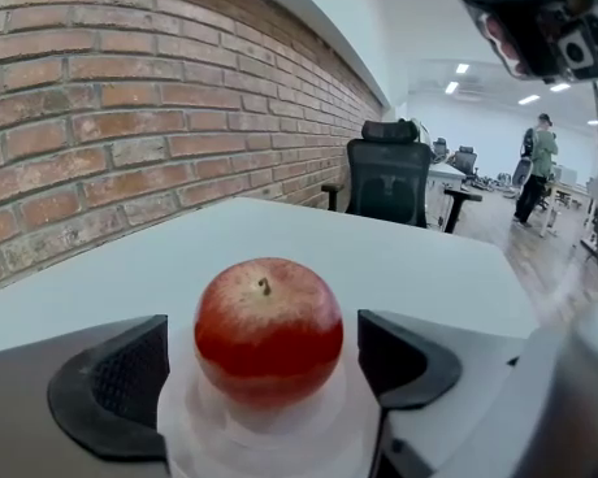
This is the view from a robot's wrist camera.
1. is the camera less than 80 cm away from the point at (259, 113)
yes
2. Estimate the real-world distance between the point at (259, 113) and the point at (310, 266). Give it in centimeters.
Roughly 52.0 cm.
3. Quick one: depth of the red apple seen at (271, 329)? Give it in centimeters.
I'd say 8.5 cm.
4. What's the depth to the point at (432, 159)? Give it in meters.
I'd estimate 1.600 m.
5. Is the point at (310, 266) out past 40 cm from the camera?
no
